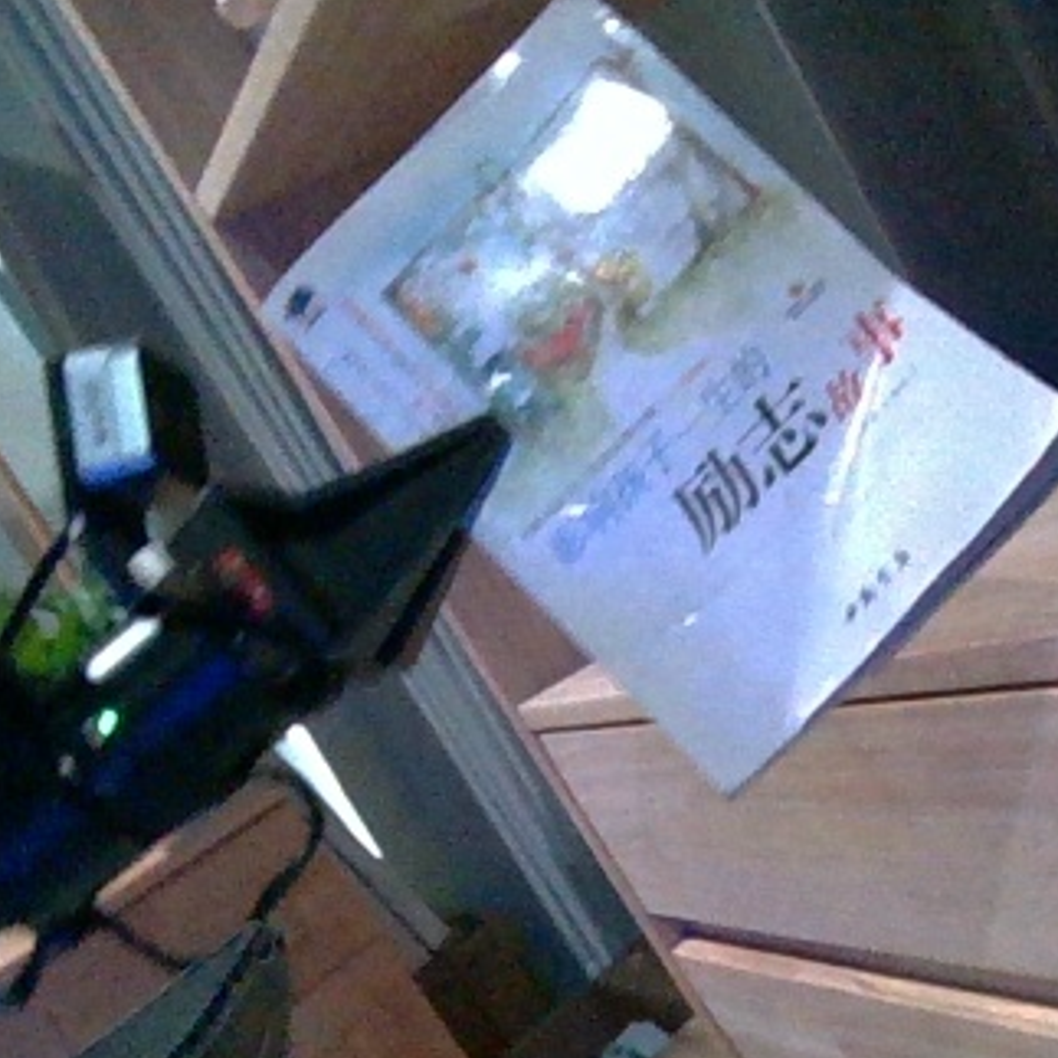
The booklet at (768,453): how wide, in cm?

13.8cm.

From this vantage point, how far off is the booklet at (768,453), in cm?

37.3cm.

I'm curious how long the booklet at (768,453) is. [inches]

8.1in.

